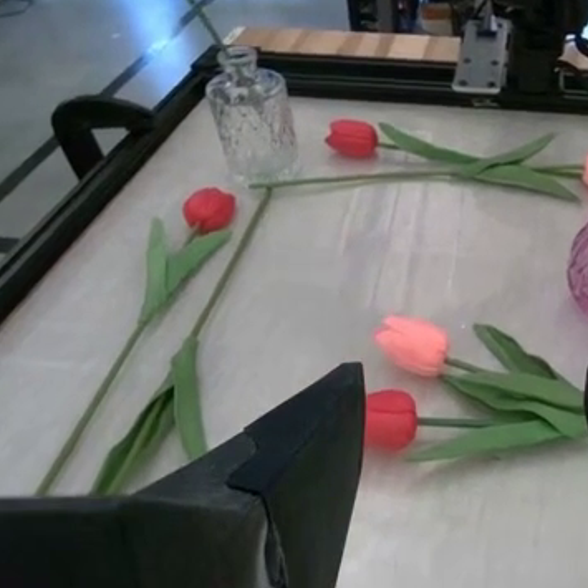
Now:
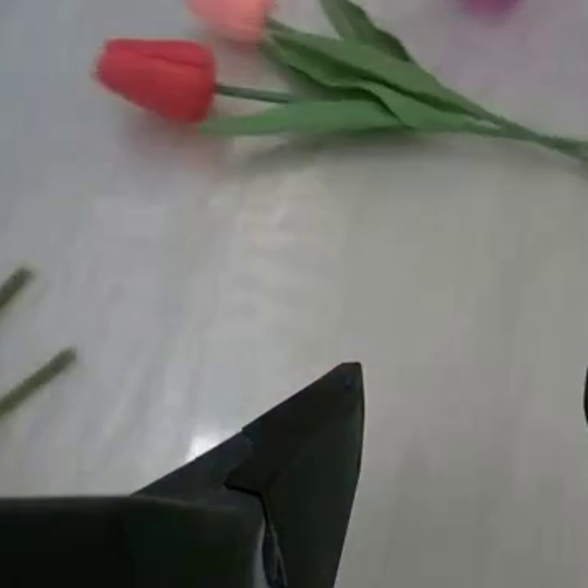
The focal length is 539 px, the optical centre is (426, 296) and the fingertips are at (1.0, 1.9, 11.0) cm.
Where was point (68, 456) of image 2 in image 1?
out of view
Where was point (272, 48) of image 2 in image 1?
[451, 381]
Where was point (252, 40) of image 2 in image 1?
[435, 375]
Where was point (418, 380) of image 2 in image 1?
out of view
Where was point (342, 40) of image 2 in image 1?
[507, 373]
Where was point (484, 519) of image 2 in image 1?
out of view
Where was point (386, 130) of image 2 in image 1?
[550, 440]
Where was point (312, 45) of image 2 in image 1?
[486, 381]
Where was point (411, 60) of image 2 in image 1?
[559, 377]
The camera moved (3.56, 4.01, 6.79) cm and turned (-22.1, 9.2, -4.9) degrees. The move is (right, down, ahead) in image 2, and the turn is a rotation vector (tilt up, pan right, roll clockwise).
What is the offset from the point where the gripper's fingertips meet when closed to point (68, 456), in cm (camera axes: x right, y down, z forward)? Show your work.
In image 1: out of view, so can't triangulate
Depth by eye ≈ 18.5 cm
Right of the camera ≈ -12.5 cm
Down from the camera ≈ 5.6 cm
From the fingertips = (right, down, depth) − fingertips = (-12.5, 5.6, 18.5) − (1.0, 1.9, 11.0) = (-13.5, 3.7, 7.5) cm
Is that point where the fingertips would close? no
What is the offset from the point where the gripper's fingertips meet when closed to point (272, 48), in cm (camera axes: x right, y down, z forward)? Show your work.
In image 1: (451, 381)
Lens distortion: small
With the camera's turn undone = (451, 381) rotated by (22.1, -9.2, 4.9) degrees = (365, 168)
Shift in y = 168 − 48 = 120 px
Pixels from centre = 168 − 296 = -128 px
Depth = (focal length × move down − pixels from centre × move ahead) / shift = (539 × 4.01 − (-128) × 6.79) / 120 = (2161.39 − (-869.12)) / 120 = 3030.51 / 120 = 25.3 cm
Right of the camera = (x − centre x) × depth / focal length = (272 − 426) × 25.3 / 539 = -7.2 cm
Down from the camera = (y − centre y) × depth / focal length = (48 − 296) × 25.3 / 539 = -11.6 cm
From the fingertips = (right, down, depth) − fingertips = (-7.2, -11.6, 25.3) − (1.0, 1.9, 11.0) = (-8.2, -13.5, 14.3) cm
Is that point where the fingertips would close? no
